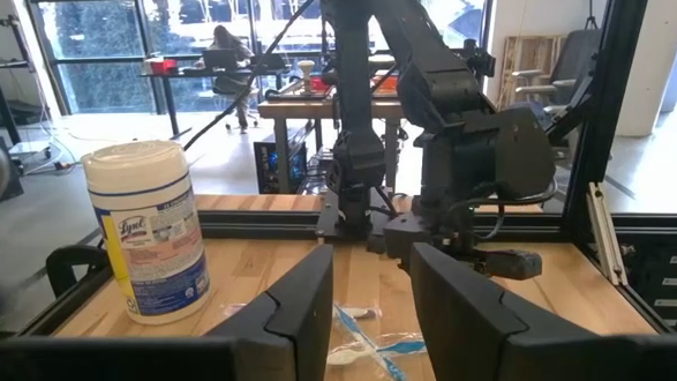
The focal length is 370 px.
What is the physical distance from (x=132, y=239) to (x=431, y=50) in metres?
0.386

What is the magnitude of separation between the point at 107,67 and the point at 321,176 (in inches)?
138.30

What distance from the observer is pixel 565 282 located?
0.513 meters

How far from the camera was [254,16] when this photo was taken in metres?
4.193

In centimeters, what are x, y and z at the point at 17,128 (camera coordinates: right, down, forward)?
(-320.1, -61.7, 370.7)

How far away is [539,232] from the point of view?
603 mm

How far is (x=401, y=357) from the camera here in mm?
407

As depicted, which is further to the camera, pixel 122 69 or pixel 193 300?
pixel 122 69

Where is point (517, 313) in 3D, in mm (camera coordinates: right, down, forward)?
(31, 22, 65)

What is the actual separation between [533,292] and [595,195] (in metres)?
0.188

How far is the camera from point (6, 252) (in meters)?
2.216

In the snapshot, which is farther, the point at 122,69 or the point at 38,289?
the point at 122,69

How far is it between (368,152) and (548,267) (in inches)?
12.39

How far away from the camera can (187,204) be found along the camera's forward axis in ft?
1.450

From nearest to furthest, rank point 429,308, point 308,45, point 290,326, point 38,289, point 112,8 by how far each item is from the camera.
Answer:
point 290,326 < point 429,308 < point 38,289 < point 308,45 < point 112,8

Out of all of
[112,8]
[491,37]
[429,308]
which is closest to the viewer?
[429,308]

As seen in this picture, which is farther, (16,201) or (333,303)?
(16,201)

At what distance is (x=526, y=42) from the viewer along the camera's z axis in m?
3.916

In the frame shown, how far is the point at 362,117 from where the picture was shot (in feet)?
1.864

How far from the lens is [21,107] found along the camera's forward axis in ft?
13.328

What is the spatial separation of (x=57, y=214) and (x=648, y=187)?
4371 mm

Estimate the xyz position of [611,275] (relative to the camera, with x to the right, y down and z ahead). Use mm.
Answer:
(377, 117, 508)

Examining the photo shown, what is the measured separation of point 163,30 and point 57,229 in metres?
2.817
